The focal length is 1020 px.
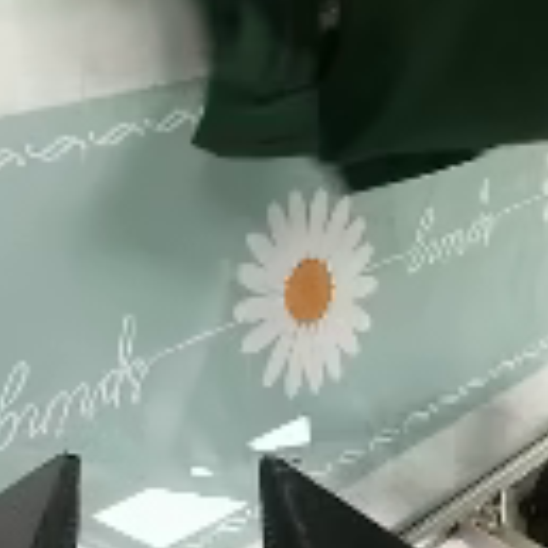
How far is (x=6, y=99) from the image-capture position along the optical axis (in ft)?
1.444

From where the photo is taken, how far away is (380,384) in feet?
2.129

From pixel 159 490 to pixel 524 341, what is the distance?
1.152 feet

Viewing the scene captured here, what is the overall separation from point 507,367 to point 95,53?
0.415 meters

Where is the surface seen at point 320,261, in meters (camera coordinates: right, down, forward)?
(0.027, -0.007, 0.598)

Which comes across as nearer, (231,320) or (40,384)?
(40,384)

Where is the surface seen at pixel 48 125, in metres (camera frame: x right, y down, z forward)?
(-0.101, -0.067, 0.457)

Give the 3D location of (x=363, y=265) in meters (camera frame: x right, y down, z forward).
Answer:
(0.054, -0.005, 0.627)

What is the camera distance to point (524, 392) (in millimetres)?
774

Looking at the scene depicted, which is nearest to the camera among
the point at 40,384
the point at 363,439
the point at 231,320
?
the point at 40,384

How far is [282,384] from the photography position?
58.4 centimetres

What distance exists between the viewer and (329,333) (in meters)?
0.610

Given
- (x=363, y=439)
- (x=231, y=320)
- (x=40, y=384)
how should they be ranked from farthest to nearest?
(x=363, y=439)
(x=231, y=320)
(x=40, y=384)

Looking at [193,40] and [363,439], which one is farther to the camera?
[363,439]

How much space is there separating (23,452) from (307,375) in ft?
0.640

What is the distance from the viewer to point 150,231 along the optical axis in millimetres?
505

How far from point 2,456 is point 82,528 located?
63mm

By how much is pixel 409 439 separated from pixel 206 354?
19.7cm

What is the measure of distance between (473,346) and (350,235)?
0.518 ft

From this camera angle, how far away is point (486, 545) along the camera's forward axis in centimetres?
68.6

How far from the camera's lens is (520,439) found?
77.6cm

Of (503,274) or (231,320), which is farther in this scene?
(503,274)

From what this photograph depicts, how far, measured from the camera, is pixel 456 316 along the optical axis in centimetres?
70.4
